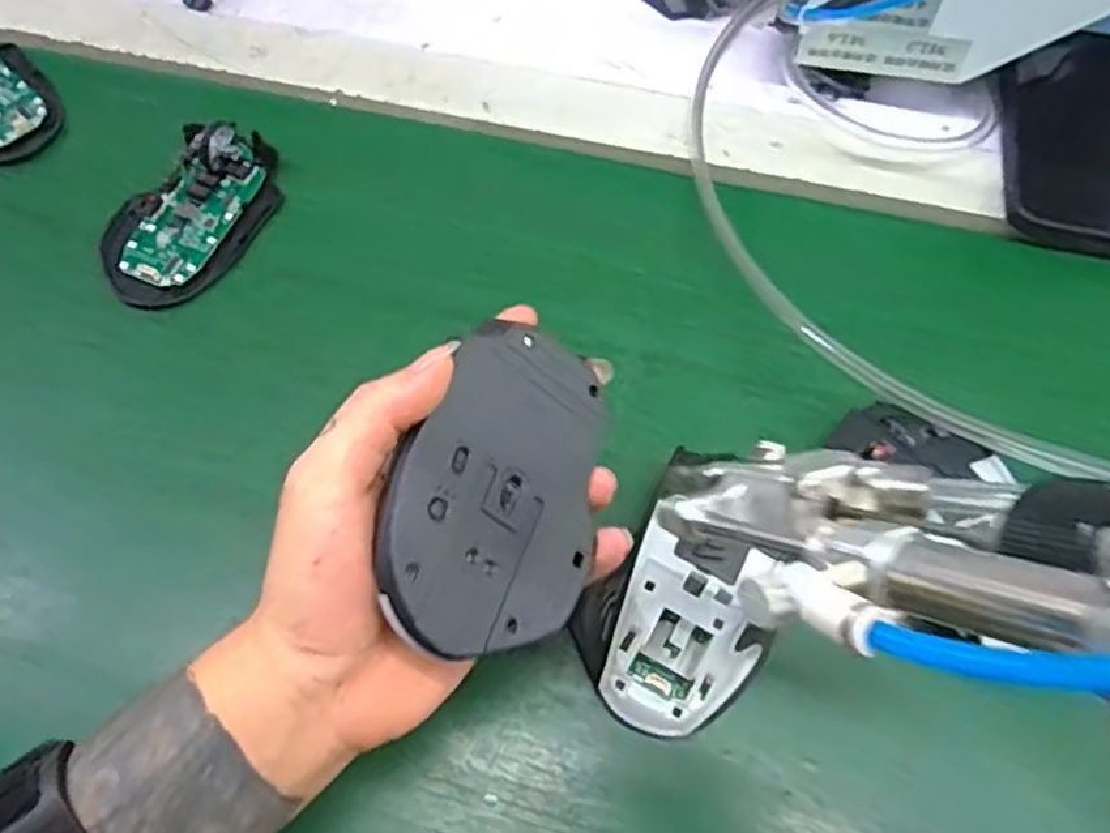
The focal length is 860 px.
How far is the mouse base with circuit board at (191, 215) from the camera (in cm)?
45.8
